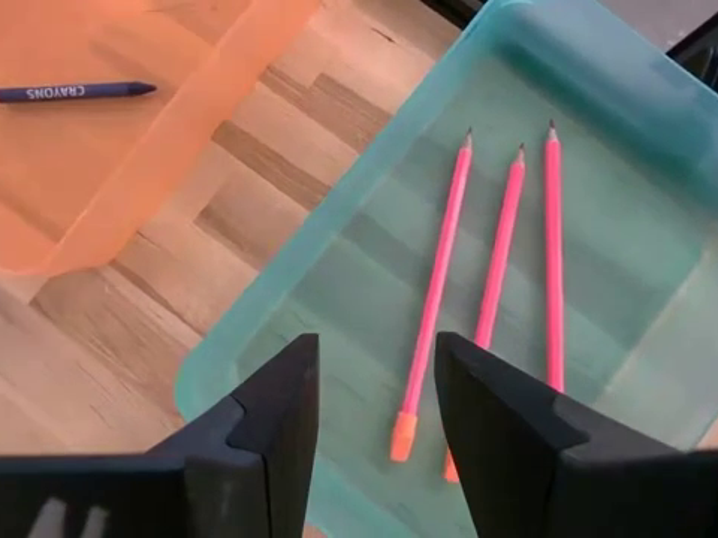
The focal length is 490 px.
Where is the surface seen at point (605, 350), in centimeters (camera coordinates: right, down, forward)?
(13.6, 4.5, 27.4)

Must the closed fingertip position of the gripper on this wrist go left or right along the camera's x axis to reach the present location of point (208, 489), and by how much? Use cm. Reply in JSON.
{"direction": "left", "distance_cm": 1.8}

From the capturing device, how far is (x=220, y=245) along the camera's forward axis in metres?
0.267

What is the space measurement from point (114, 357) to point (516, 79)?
27.6 centimetres

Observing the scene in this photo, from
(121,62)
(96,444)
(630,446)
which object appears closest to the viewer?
(630,446)

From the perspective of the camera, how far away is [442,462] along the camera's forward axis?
261mm

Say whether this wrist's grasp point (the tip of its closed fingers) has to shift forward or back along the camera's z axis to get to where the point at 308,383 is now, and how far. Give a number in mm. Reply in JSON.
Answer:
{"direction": "back", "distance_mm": 26}

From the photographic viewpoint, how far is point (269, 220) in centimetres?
27.1

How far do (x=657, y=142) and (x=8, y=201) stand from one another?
360 millimetres

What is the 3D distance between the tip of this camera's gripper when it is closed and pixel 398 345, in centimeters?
16.0

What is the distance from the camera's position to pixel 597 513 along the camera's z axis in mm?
53

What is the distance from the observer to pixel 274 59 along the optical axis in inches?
11.01

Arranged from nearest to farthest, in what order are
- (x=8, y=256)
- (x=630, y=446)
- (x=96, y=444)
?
(x=630, y=446), (x=8, y=256), (x=96, y=444)

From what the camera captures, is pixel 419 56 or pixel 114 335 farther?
pixel 419 56

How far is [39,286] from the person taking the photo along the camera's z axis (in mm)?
258

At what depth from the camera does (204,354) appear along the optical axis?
199 mm

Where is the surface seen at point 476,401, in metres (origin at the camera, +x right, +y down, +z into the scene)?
(0.020, 0.022, 0.083)

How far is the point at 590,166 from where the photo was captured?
283mm

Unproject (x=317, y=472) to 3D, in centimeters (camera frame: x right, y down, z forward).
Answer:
(-2.2, 10.9, 25.7)

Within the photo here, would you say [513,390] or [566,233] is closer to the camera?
[513,390]

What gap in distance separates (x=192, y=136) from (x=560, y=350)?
0.743 feet

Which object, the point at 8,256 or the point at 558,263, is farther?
the point at 558,263

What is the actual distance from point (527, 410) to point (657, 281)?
0.254 m

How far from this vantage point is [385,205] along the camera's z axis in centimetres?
27.4

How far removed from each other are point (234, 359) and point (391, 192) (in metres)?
0.127

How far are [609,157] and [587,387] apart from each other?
0.431 feet

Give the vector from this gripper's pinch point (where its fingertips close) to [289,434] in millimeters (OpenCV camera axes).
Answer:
(-16, 6, -39)
